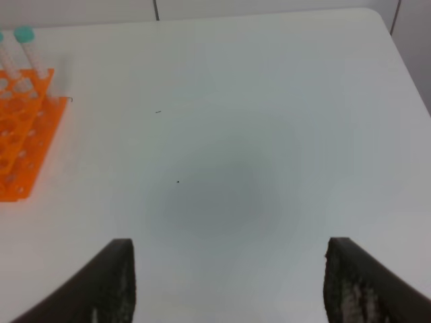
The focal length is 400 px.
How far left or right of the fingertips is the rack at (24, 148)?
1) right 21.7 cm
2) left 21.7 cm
2)
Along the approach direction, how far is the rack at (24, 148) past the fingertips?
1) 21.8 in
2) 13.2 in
2)
